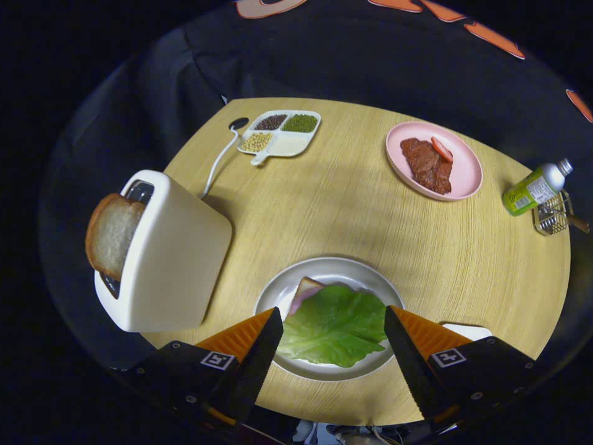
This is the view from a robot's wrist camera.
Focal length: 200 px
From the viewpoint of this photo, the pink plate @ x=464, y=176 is 290 millimeters away.
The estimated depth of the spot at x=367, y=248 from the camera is 284 millimeters.
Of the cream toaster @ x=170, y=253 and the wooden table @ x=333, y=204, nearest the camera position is the cream toaster.
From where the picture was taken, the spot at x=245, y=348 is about 87 millimeters away.
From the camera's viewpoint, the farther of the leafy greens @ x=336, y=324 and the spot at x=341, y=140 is the spot at x=341, y=140.
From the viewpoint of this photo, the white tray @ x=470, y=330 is 181 millimeters away.
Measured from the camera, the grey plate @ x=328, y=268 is 270 millimeters away.
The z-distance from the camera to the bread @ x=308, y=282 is 264 millimeters.
